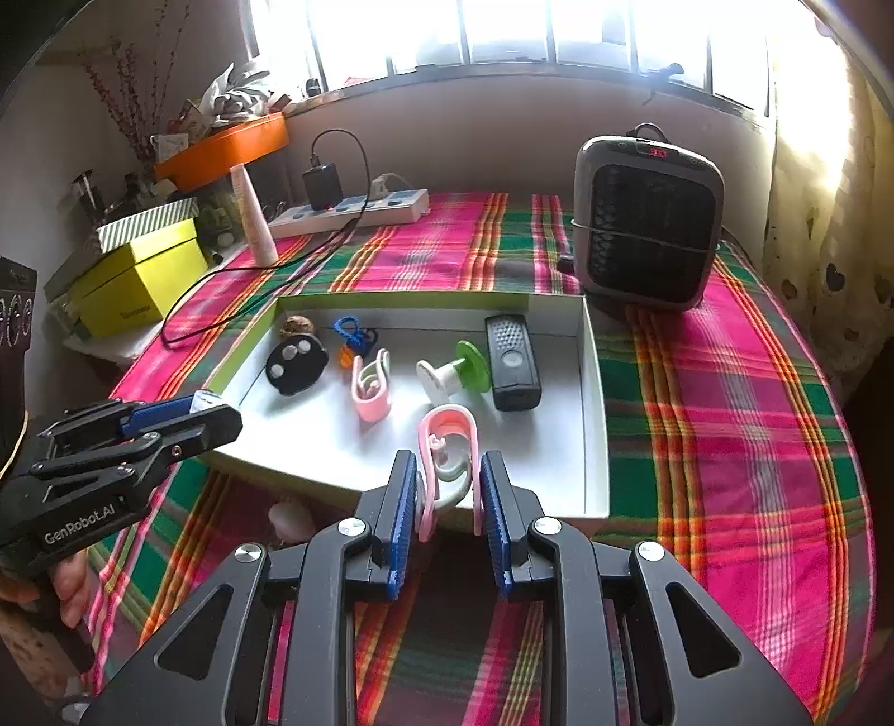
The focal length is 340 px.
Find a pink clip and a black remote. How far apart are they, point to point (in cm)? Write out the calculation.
Pink clip: at (370, 384), depth ≈ 20.2 cm
Black remote: at (513, 374), depth ≈ 18.6 cm
Gap across the image ≈ 8.2 cm
Depth gap = 20.2 - 18.6 = 1.6 cm
Total distance = √(gap across the image² + depth gap²) = √(8.2² + 1.6²) = 8.4 cm
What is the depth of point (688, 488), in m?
0.144
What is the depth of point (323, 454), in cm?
19.1
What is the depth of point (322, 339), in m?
0.264
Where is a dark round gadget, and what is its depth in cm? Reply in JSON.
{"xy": [296, 364], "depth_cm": 22.1}
